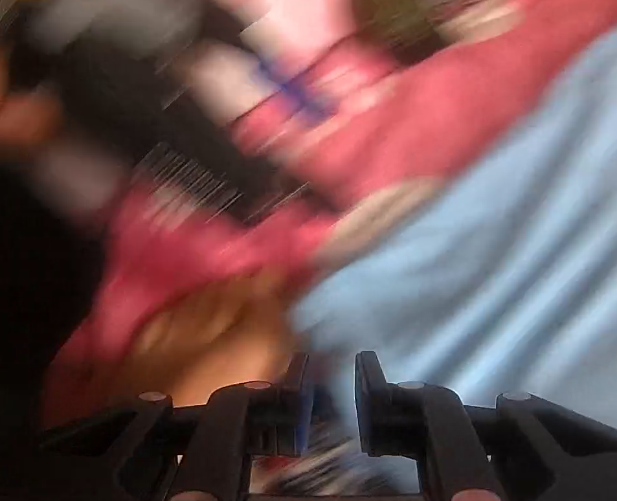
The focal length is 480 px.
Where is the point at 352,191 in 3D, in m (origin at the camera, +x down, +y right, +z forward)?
(-0.033, 0.024, 0.269)

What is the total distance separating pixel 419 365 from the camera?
0.193 m

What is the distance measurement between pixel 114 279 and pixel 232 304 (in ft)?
0.281

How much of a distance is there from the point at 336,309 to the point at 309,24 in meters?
0.208

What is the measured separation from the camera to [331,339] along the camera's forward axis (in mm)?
215

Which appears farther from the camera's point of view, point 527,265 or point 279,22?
point 279,22

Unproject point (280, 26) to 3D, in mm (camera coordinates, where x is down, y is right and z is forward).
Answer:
(-151, -21, 304)

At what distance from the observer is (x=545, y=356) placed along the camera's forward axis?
172 millimetres

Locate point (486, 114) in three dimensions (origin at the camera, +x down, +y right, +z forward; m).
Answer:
(-0.085, 0.110, 0.281)

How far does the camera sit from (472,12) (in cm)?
37.6

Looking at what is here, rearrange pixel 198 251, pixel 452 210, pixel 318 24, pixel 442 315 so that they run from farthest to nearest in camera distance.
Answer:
pixel 318 24 > pixel 198 251 > pixel 452 210 > pixel 442 315

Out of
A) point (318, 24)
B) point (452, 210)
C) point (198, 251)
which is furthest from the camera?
point (318, 24)

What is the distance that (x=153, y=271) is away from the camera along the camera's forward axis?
27.1 cm

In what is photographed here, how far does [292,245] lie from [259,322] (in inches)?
1.89

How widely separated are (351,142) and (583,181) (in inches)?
5.64

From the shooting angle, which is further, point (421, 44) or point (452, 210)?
point (421, 44)

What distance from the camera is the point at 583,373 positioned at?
0.527 feet

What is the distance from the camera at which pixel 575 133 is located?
0.785 ft

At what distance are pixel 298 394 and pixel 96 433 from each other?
4.3 centimetres

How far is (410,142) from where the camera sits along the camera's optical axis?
0.933 feet

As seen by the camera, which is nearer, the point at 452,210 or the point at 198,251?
the point at 452,210

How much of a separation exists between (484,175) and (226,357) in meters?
0.157

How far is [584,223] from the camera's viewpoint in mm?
204
